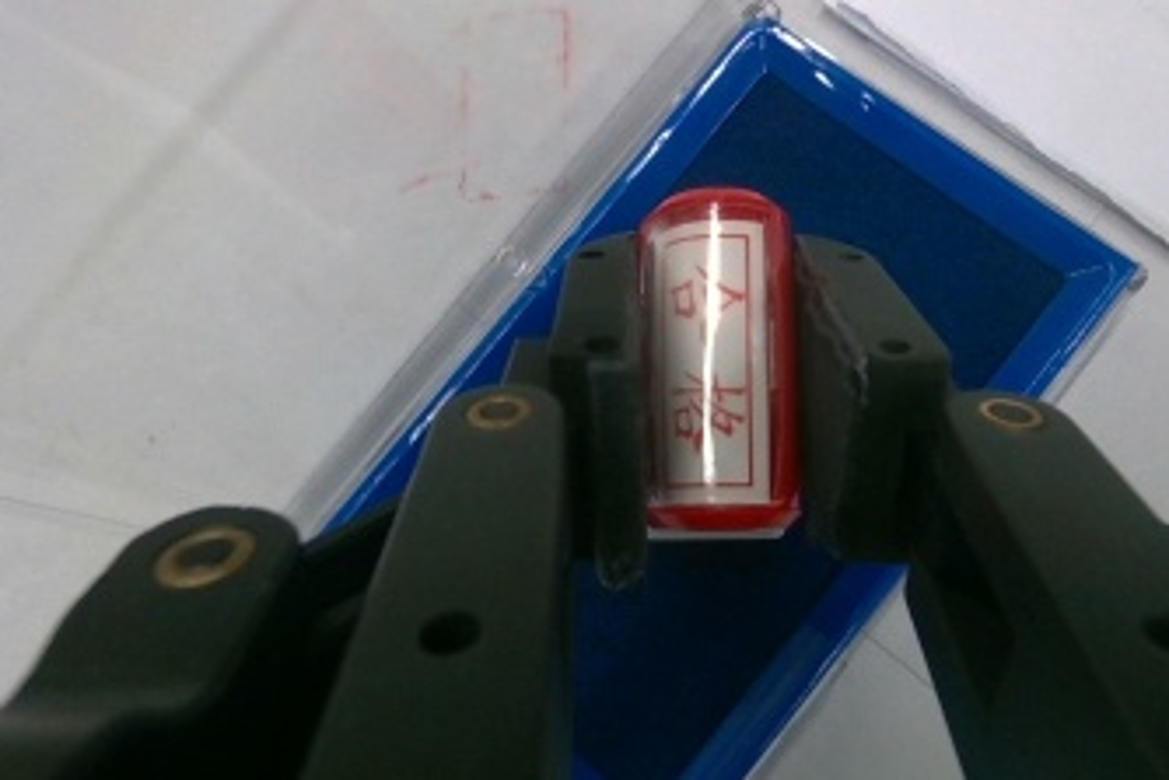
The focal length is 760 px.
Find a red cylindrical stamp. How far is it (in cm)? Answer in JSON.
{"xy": [715, 236], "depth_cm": 10.6}
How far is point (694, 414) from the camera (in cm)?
10.3
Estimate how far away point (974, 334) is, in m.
0.132
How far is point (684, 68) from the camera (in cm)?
15.9
